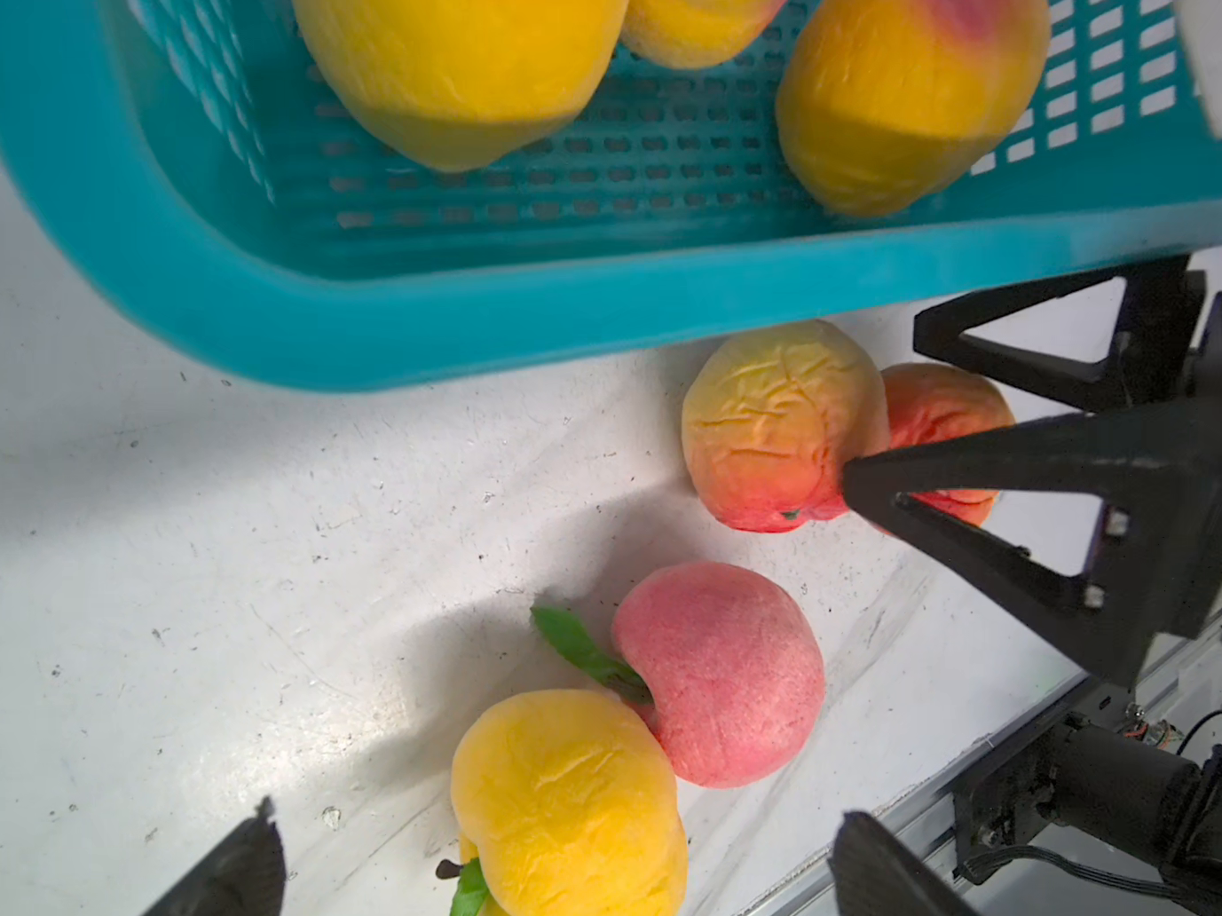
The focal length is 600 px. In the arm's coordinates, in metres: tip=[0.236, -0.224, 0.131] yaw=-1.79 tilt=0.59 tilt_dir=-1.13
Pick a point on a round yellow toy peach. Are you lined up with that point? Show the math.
Round yellow toy peach: pixel (460, 57)
Going straight down, the gripper lands at: (375, 623)
Error right in the picture: about 0.008 m
Error up in the picture: about 0.133 m
Picture right, in the arm's axes = (cos(yaw), sin(yaw)) = (cos(-1.79), sin(-1.79)) = (-0.217, -0.976)
Picture up, in the arm's axes = (-sin(yaw), cos(yaw)) = (0.976, -0.217)
Move = error right * picture right + error up * picture up = 0.008 * (-0.217, -0.976) + 0.133 * (0.976, -0.217) = (0.128, -0.037) m
New position = tip + move = (0.236, -0.224) + (0.128, -0.037) = (0.364, -0.261) m
Length of the move = sqrt(0.128^2 + (-0.037)^2) = 0.133 m
Lined up (within 0.02 m)? 0.133 >= 0.02, so no
